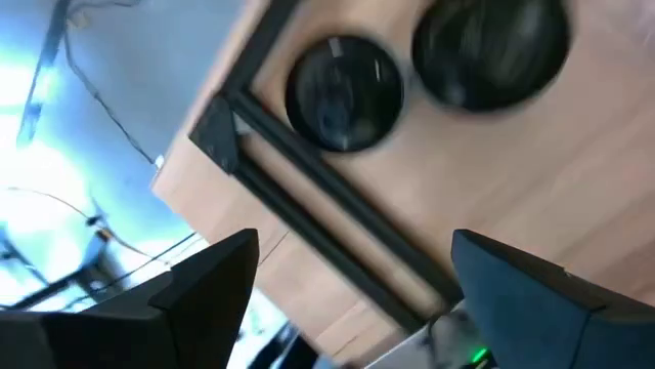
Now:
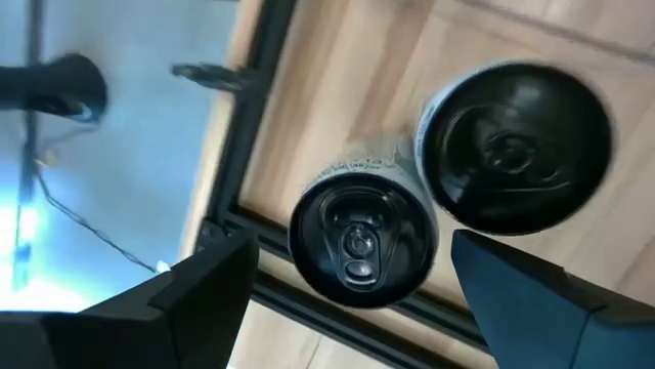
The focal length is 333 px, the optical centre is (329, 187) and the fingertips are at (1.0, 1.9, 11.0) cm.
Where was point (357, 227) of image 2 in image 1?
[347, 81]
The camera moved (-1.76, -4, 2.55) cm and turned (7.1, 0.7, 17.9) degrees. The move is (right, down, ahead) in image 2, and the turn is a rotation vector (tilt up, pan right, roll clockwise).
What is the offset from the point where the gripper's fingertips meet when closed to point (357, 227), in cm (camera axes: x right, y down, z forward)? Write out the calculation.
Match in image 1: (347, 81)
Lens distortion: small
Without the rotation = (347, 81) rotated by (-7.1, -0.7, -17.9) degrees = (316, 125)
Disparity in y = 125 - 227 = -102 px
Pixels from centre = 125 - 187 = -62 px
Depth = (focal length * move down - pixels from centre * move ahead) / disparity = (333 * (-4) - (-62) * 2.55) / (-102) = (-1332 - (-158.1)) / (-102) = -1173.9 / (-102) = 11.5 cm
Right of the camera = (x - centre x) * depth / focal length = (357 - 329) * 11.5 / 333 = 1.0 cm
Down from the camera = (y - centre y) * depth / focal length = (227 - 187) * 11.5 / 333 = 1.4 cm
From the fingertips = (right, down, depth) - fingertips = (1.0, 1.4, 11.5) - (1.0, 1.9, 11.0) = (0.0, -0.5, 0.5) cm
If I closed now, would that point be between the fingertips? maybe
